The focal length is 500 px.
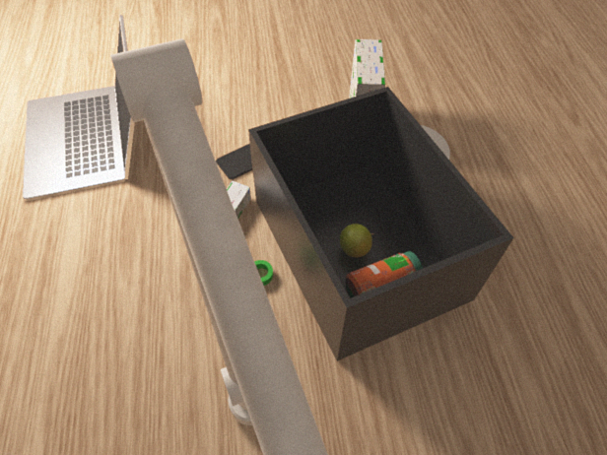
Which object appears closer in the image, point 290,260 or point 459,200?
point 459,200

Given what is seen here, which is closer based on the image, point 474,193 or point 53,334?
point 474,193

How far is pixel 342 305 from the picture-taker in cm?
74.8

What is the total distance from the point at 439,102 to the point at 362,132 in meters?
0.352

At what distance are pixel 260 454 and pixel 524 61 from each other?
123.1 cm

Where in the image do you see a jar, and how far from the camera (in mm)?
(381, 273), 907 mm

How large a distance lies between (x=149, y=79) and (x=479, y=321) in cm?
77.9

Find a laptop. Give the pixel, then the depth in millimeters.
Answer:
(78, 139), 1203 millimeters

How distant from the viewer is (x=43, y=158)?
3.834ft

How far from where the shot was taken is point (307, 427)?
35.8cm

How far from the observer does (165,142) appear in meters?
0.400

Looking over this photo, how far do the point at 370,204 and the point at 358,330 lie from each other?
0.363m

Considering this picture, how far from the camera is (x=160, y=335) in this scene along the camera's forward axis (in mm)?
936

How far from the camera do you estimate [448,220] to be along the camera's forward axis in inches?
37.33

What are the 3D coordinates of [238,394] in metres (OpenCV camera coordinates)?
(-0.094, 0.244, 0.735)

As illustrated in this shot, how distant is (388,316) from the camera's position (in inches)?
33.12

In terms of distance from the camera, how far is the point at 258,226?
3.542 ft

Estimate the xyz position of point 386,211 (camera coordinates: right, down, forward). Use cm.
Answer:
(18.2, -3.5, 110.2)

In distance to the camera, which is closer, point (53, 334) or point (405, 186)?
point (53, 334)
